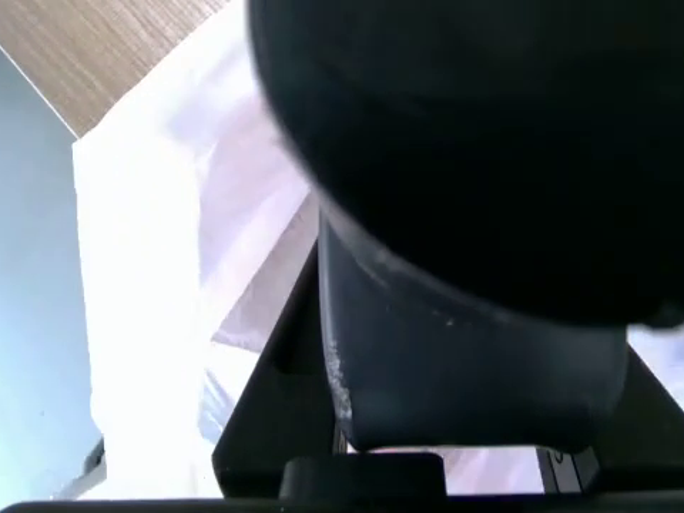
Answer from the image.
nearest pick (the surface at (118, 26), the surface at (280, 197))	the surface at (280, 197)
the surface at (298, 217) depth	22.4 centimeters
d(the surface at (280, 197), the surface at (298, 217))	1.3 centimeters
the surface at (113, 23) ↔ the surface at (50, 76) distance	4.9 centimeters
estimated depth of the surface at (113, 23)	29.1 centimeters
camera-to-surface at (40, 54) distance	29.7 centimeters
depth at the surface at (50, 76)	29.1 centimeters
